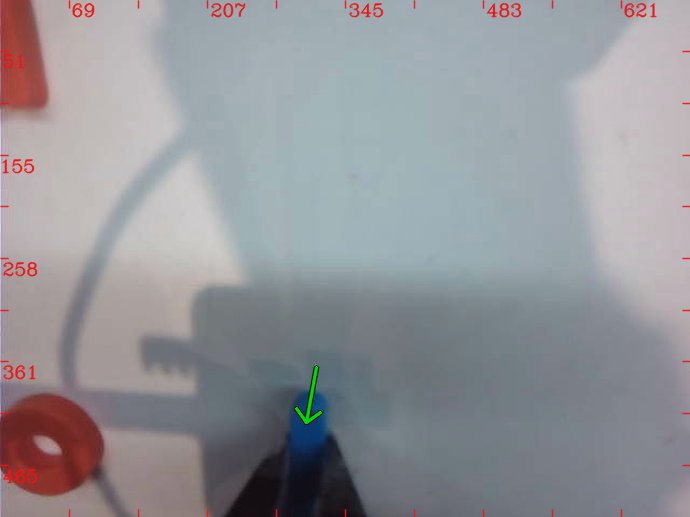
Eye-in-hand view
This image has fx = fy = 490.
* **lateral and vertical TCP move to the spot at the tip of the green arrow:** 0.0 cm right and 0.5 cm up
